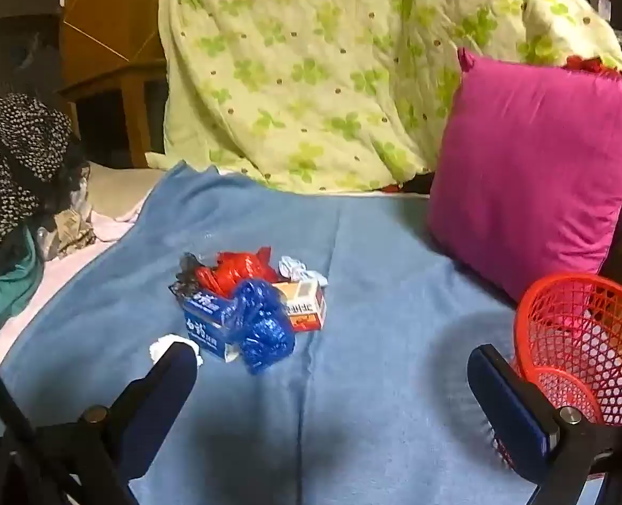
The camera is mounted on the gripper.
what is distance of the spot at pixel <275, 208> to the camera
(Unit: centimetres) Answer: ~77.1 cm
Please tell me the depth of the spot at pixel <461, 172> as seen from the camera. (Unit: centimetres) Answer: ~46.1 cm
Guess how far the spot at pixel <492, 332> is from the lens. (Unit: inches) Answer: ~15.3 in
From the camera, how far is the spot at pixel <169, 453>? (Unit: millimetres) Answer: ~269 mm
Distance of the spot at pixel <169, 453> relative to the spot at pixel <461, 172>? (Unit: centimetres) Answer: ~54.3 cm
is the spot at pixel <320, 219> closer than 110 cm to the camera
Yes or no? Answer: yes
